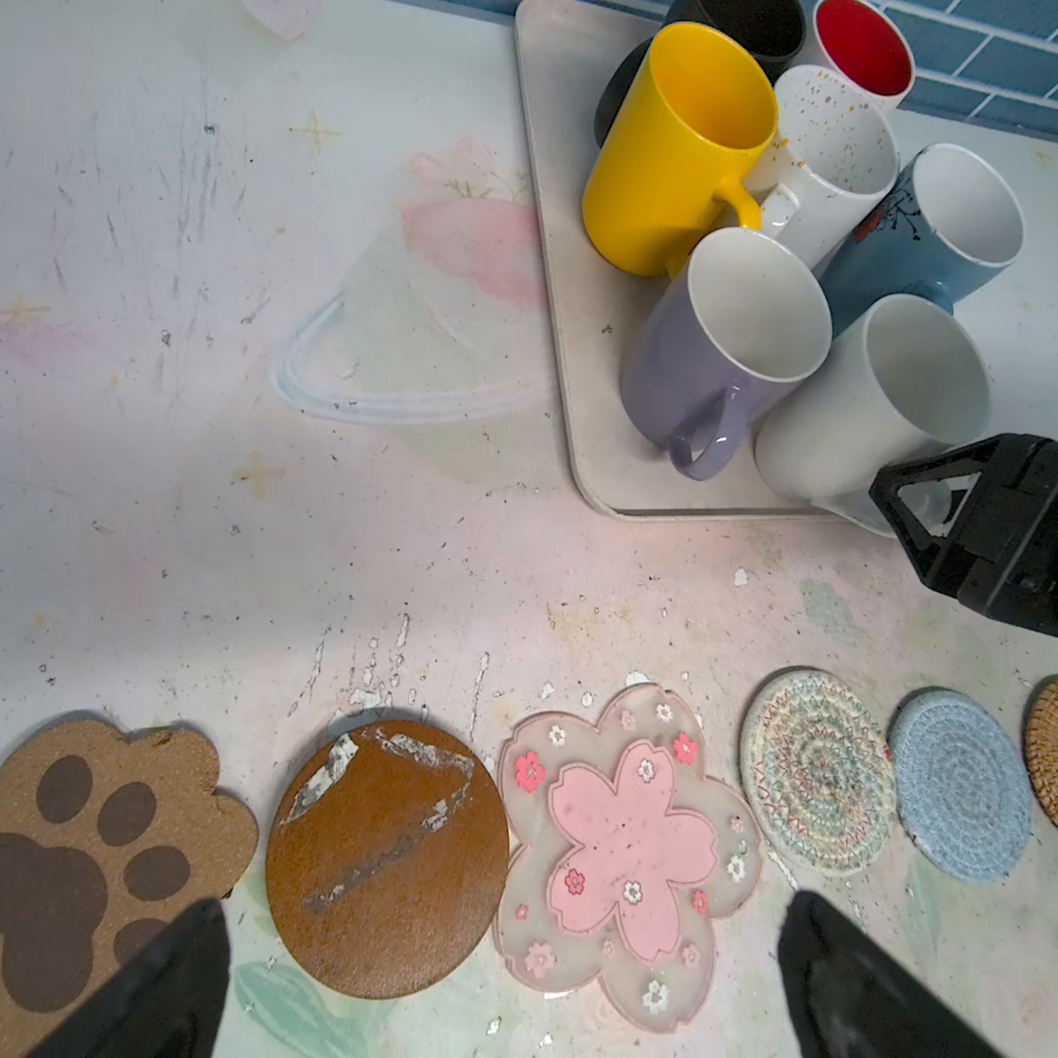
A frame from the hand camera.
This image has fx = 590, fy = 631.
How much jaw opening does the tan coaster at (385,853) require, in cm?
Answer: 10.8 centimeters
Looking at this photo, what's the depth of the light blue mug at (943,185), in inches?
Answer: 14.3 inches
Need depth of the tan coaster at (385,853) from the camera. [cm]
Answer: 27.0 centimeters
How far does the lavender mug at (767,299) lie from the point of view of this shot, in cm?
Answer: 33.6 centimeters
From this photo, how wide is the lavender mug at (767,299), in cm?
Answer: 7.8 centimeters
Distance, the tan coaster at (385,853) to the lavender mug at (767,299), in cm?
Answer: 33.9 centimeters
